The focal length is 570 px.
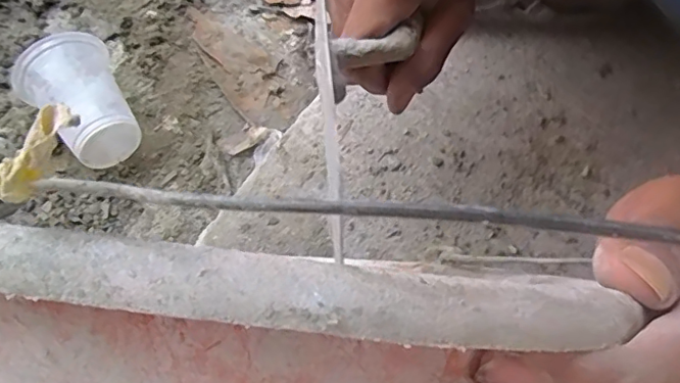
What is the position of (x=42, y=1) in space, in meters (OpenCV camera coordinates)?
(-0.319, -0.204, 0.588)

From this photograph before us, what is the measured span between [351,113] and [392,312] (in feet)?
1.113

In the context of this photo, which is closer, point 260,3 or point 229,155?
point 229,155

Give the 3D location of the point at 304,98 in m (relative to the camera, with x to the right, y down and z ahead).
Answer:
(-0.036, -0.093, 0.567)

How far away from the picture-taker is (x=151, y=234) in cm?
46.0

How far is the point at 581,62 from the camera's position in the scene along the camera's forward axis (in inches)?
17.94

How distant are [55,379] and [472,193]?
13.27 inches

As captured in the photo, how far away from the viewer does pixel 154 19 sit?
584mm

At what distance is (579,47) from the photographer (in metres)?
0.458

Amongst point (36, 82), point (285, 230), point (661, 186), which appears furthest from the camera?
point (36, 82)

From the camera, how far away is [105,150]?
48.3cm

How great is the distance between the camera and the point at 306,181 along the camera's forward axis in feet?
1.322

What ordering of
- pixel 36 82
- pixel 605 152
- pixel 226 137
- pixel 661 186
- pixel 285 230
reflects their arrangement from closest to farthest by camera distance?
pixel 661 186 < pixel 285 230 < pixel 605 152 < pixel 36 82 < pixel 226 137

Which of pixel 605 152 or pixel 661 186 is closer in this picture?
pixel 661 186

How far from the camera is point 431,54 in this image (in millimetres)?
281

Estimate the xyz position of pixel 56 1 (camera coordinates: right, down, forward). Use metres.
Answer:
(-0.306, -0.205, 0.594)

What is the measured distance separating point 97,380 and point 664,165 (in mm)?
421

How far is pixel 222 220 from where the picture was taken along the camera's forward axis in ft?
1.273

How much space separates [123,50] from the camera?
576mm

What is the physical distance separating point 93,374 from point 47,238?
0.096 feet

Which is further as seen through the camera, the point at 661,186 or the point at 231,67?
the point at 231,67

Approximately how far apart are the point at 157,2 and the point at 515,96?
1.283 ft

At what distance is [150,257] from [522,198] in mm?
354
